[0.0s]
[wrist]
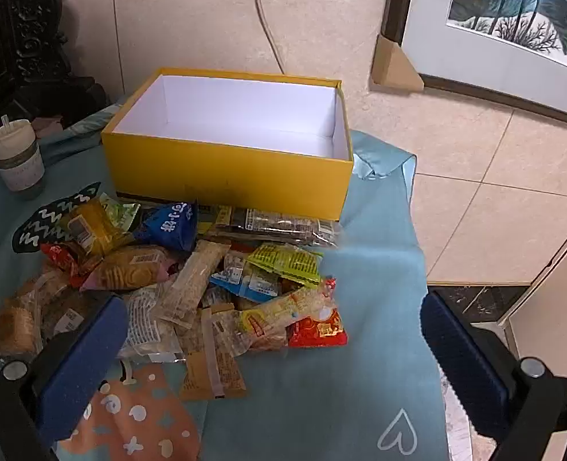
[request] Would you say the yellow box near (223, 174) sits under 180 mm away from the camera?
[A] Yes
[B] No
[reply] B
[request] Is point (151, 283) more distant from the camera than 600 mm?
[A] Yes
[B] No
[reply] B
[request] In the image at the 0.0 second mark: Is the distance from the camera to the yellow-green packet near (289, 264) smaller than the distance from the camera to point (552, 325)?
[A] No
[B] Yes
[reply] B
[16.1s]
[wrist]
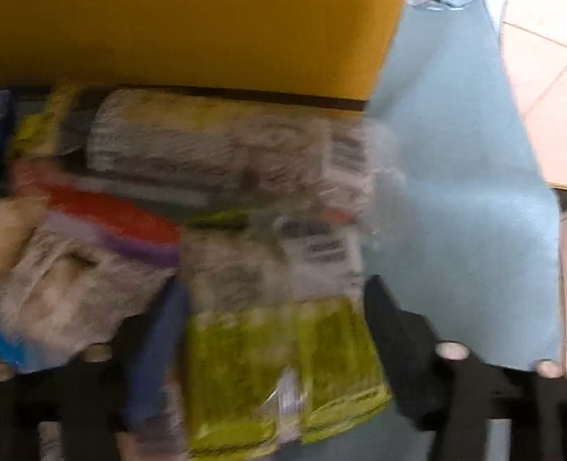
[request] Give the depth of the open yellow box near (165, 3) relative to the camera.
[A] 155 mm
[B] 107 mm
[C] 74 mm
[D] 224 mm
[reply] B
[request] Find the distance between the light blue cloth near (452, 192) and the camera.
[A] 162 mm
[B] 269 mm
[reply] A
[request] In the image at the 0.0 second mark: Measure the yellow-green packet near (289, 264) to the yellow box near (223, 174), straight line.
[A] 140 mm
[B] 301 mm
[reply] A
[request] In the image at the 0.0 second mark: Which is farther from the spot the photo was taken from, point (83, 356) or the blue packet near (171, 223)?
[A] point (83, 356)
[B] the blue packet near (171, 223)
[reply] B
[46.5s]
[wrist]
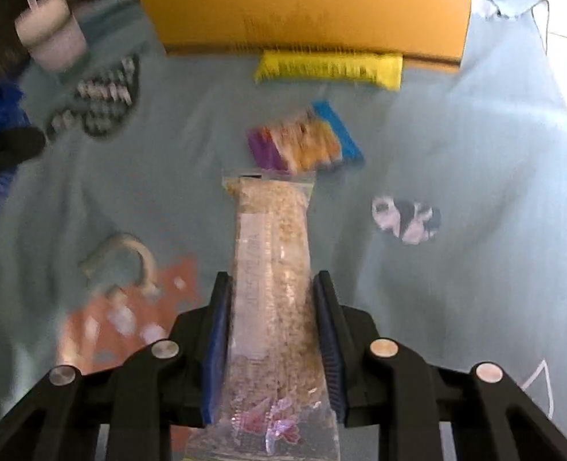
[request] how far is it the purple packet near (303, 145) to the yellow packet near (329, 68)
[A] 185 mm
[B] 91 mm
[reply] B
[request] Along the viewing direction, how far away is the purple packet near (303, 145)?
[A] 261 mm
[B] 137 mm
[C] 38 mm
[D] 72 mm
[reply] A
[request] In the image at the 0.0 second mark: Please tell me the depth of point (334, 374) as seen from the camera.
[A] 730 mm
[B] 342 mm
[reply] B
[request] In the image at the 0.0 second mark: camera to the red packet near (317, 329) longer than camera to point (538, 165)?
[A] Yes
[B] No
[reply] B
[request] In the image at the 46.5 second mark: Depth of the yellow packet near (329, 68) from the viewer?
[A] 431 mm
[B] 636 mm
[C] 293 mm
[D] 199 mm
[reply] C
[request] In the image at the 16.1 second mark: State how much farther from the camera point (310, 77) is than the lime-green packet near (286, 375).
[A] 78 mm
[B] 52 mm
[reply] B
